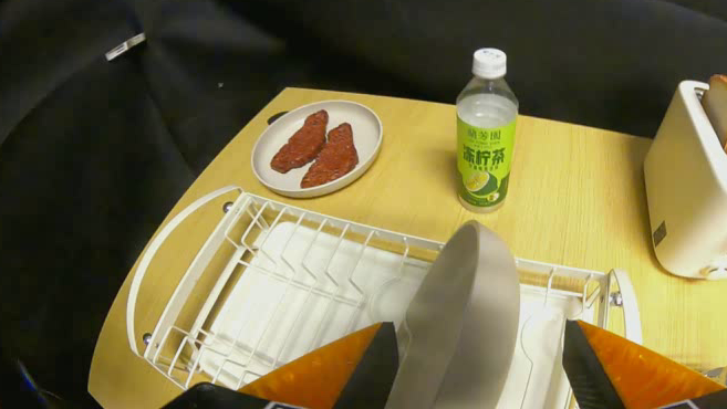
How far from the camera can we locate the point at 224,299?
0.392 metres

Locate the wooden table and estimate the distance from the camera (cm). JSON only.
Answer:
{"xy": [590, 193], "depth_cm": 37.7}

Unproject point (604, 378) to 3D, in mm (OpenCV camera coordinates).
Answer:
(67, 64, 81)

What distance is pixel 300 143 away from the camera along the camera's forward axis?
53.1 cm

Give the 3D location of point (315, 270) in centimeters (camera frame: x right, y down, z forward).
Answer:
(-5.5, 8.0, 38.8)

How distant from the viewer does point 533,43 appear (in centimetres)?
44.9

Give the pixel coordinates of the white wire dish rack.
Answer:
(214, 291)

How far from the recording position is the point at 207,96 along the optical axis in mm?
799

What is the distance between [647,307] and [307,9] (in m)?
0.708

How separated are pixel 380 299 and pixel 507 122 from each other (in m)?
0.227

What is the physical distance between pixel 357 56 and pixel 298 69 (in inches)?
5.88

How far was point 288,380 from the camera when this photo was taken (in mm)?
106

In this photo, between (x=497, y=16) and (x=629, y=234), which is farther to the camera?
(x=497, y=16)

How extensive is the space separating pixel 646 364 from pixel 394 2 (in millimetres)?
585

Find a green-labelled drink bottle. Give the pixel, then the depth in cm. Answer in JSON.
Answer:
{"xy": [486, 132], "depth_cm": 30.0}

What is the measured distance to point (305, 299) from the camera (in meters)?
0.368

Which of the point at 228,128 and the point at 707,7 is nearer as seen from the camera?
the point at 707,7

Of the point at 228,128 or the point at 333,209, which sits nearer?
the point at 333,209

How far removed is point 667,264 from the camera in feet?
0.888

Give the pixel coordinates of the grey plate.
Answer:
[453, 353]

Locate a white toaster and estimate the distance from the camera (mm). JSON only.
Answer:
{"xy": [719, 197], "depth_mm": 186}

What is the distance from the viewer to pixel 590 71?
44.2 centimetres
